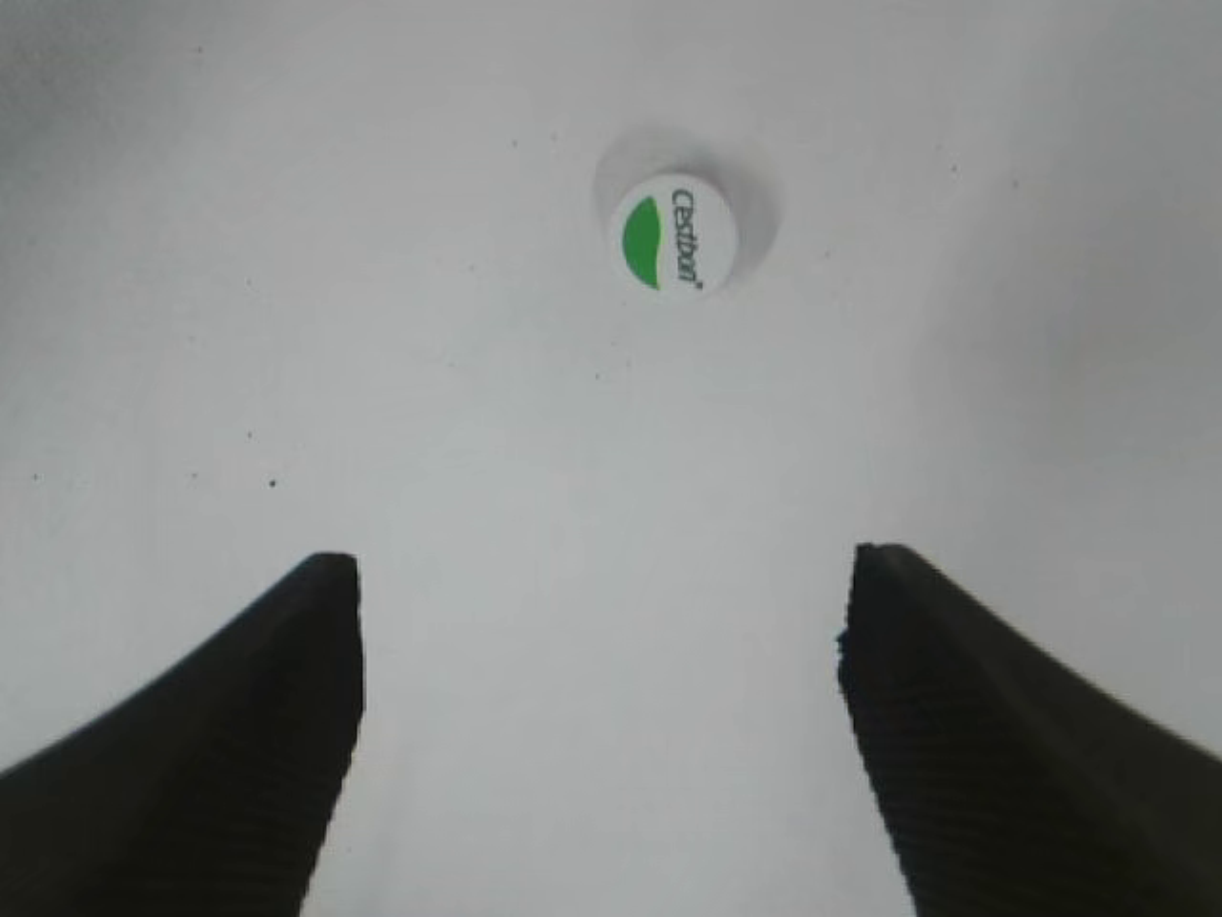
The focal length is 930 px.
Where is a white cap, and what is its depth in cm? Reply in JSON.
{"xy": [673, 228], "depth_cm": 20.6}
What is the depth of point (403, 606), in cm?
25.0
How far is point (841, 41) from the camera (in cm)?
20.4
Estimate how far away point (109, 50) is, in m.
0.224
